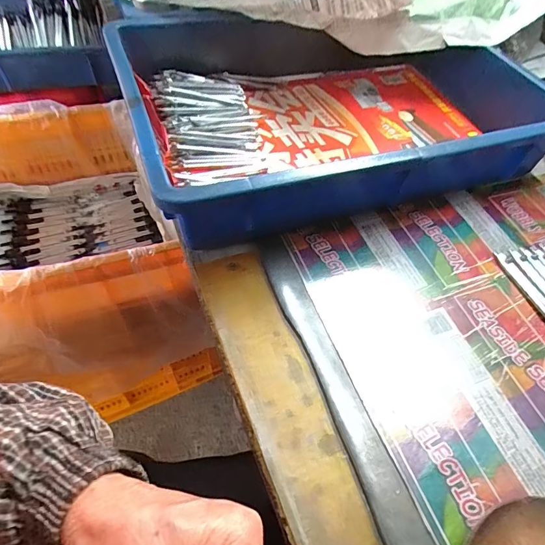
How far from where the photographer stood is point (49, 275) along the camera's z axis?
47.1cm

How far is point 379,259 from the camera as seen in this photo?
35.4 centimetres

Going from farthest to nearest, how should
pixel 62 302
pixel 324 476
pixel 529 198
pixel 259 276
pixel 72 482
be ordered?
pixel 62 302
pixel 529 198
pixel 259 276
pixel 324 476
pixel 72 482

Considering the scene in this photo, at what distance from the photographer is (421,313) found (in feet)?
1.054

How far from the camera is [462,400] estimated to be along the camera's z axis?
27.6 centimetres

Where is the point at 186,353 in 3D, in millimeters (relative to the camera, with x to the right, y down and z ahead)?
(-145, 138, 668)

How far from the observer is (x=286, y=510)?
22.5cm

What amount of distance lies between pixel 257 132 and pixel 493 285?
0.291 m

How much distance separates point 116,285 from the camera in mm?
530

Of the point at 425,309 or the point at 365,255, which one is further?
the point at 365,255

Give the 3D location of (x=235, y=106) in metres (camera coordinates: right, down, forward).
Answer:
(-0.041, -0.186, 0.452)

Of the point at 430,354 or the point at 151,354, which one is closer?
the point at 430,354

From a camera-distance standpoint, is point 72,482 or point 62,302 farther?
point 62,302

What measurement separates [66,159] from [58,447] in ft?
2.104

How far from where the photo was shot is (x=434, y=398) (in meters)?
0.277

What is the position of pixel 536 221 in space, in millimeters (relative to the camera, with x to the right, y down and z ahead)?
(273, -53, 397)

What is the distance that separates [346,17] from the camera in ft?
1.449

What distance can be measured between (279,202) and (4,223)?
618 mm

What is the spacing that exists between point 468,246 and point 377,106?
228 millimetres

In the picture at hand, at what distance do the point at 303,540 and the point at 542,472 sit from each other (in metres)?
0.168

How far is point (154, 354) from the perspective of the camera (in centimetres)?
65.7

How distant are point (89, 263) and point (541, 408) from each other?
47.6cm

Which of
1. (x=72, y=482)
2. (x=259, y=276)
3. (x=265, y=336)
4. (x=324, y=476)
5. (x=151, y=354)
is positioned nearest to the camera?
(x=72, y=482)
